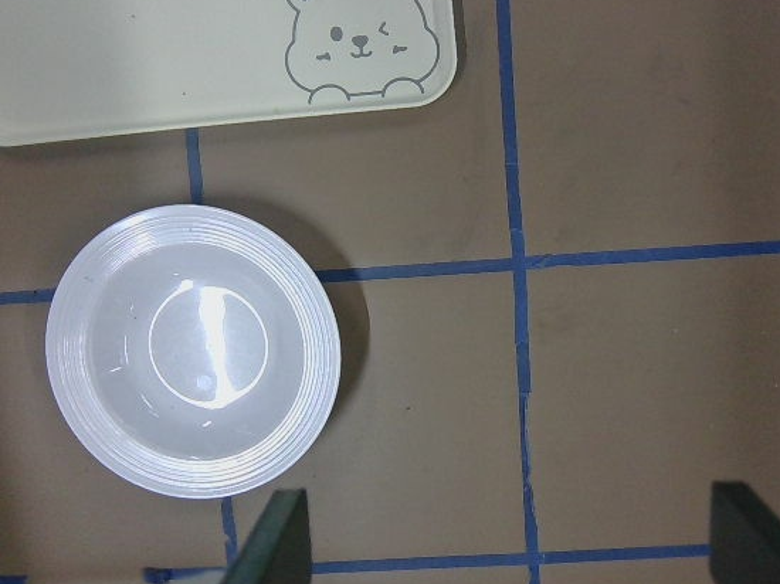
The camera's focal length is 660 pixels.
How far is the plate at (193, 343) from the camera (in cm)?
49.8
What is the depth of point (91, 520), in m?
0.548
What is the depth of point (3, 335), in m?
0.532
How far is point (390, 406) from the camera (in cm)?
52.7
